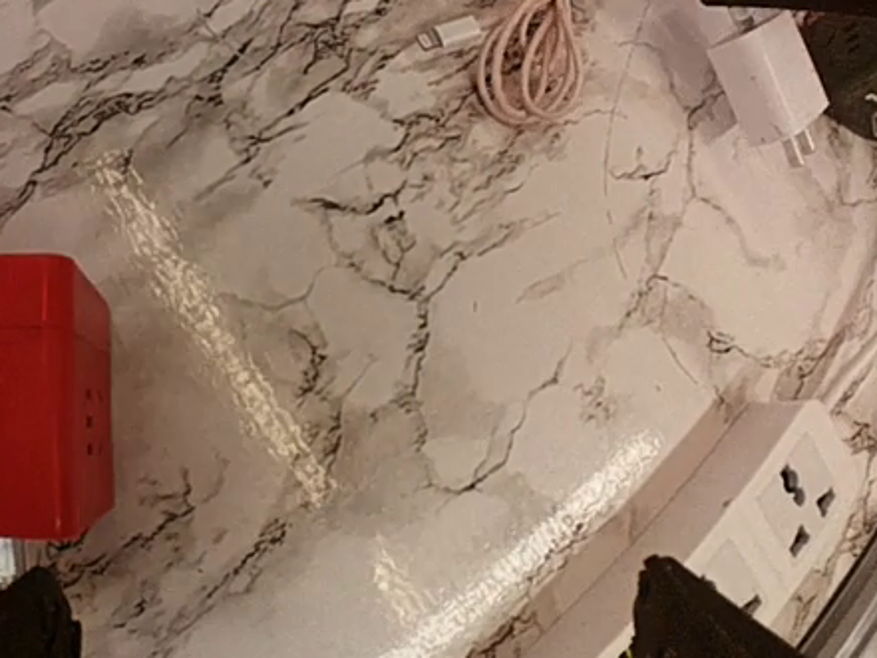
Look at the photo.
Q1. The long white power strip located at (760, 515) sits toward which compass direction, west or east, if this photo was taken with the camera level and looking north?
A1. east

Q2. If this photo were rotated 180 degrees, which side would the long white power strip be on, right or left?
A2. left

